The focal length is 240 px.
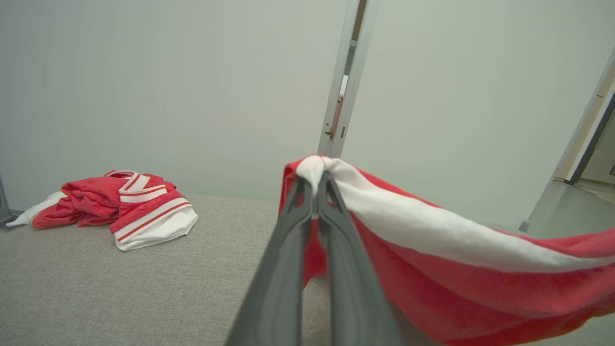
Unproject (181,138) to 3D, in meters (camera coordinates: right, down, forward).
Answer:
(-0.388, -0.076, 0.710)

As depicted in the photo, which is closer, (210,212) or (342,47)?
(210,212)

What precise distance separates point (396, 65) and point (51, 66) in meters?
0.980

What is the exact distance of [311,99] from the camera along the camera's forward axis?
723 millimetres

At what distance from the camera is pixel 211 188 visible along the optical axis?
2.549ft

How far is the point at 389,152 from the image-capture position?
2.664 ft

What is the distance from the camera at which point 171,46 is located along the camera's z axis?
62.4 cm

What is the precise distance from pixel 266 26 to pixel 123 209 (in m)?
0.563

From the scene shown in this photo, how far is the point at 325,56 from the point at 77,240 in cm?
67.6

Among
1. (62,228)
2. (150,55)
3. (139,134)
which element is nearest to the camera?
(62,228)

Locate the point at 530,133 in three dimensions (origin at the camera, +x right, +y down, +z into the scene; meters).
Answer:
(0.845, -0.110, 0.868)

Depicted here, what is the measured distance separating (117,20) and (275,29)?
1.347 ft

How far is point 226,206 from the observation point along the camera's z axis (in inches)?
17.68

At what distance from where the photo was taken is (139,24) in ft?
1.956

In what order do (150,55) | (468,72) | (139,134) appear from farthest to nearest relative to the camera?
(468,72) > (139,134) > (150,55)

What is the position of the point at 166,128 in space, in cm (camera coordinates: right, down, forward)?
(-42.8, -10.5, 69.4)

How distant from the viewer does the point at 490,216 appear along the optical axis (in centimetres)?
98.2

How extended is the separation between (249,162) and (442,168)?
69.6cm

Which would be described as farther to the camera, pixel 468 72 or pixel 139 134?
pixel 468 72

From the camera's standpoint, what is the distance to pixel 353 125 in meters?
0.763

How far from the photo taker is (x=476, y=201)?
940 mm

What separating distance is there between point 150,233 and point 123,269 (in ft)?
0.168
